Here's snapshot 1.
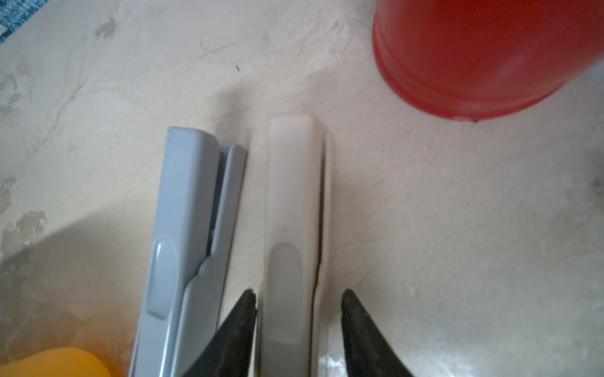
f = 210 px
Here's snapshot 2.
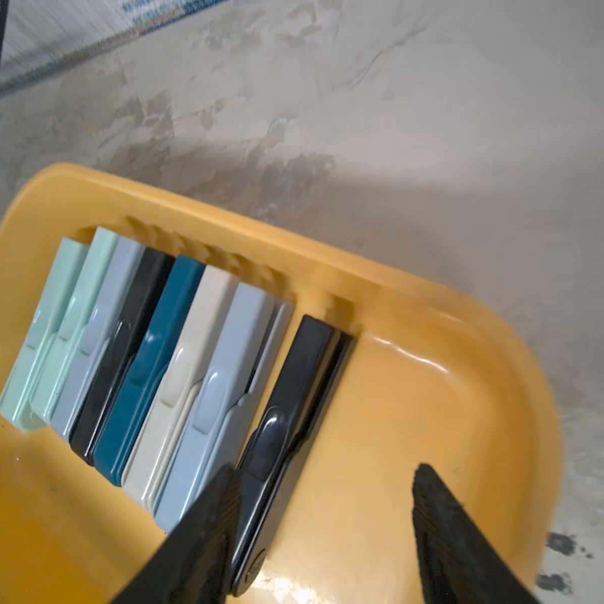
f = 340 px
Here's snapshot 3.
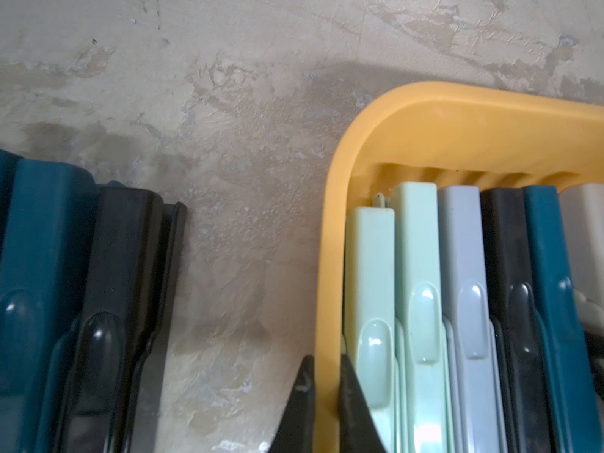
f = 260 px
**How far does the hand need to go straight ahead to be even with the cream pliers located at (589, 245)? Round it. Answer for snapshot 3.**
0.07 meters

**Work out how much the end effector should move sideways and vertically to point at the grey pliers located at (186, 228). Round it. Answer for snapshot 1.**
left by 0.05 meters, up by 0.03 meters

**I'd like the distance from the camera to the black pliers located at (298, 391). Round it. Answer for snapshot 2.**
0.18 meters

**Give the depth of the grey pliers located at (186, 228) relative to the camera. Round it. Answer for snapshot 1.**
0.10 meters

